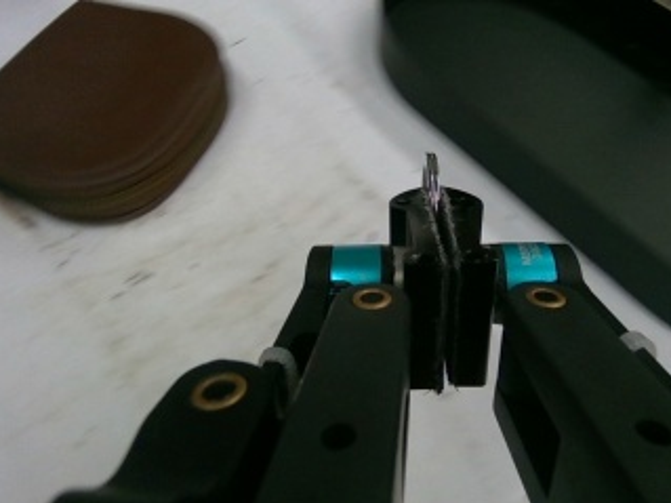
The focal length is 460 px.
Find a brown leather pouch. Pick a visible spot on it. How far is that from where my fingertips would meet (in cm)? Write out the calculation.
Where the fingertips would meet: pixel (431, 278), depth ≈ 11.2 cm
Brown leather pouch: pixel (85, 129), depth ≈ 17.9 cm
Forward = object depth - fingertip depth = 17.9 - 11.2 = 6.7 cm
Right of the fingertips ≈ -13.1 cm
Down from the fingertips ≈ -5.5 cm
Distance = √(forward² + right² + down²) = √(6.7² + (-13.1)² + (-5.5)²) = 15.7 cm
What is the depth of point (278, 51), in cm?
25.3
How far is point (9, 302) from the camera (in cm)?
16.8
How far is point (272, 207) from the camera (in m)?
0.200
